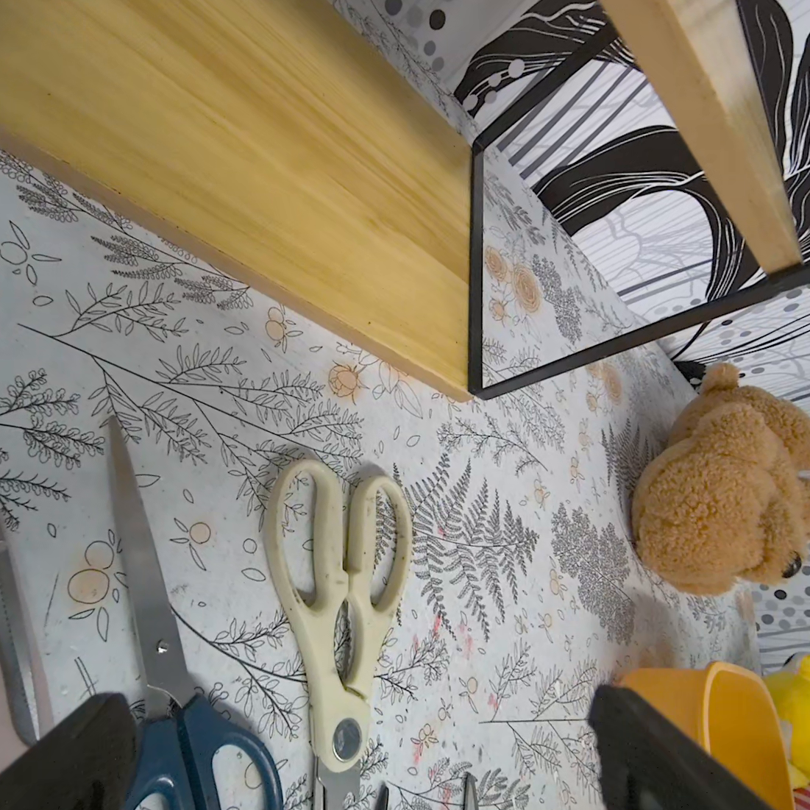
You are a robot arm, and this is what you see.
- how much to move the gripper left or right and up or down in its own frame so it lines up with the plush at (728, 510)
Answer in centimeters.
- Right: 28.8 centimetres, down: 13.5 centimetres
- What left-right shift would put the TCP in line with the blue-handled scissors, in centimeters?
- Left: 5.7 centimetres
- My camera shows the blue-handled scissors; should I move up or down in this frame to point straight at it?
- Down
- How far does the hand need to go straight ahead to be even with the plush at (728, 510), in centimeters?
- Approx. 25.0 centimetres
